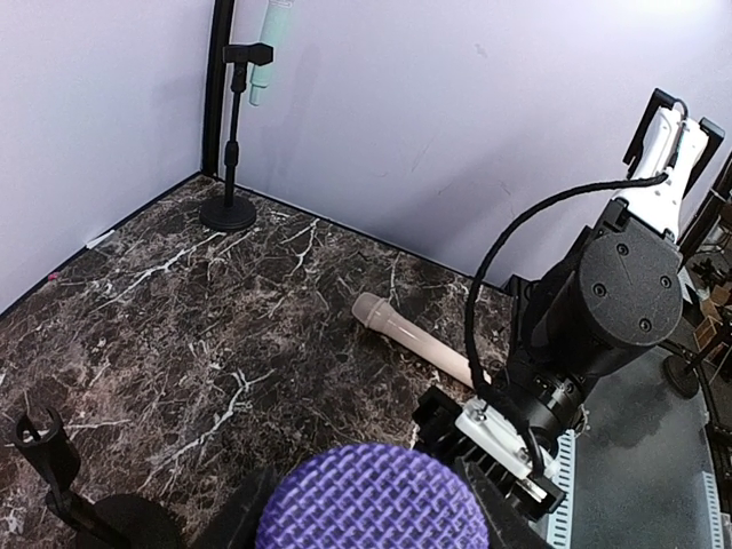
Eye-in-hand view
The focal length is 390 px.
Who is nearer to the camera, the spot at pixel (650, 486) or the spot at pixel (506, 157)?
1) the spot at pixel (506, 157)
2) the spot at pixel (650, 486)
2
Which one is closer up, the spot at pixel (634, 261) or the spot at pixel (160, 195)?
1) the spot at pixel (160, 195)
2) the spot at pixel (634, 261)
2
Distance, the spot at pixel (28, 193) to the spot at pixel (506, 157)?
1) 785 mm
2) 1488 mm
1
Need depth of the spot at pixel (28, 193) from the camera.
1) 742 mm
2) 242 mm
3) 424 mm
3
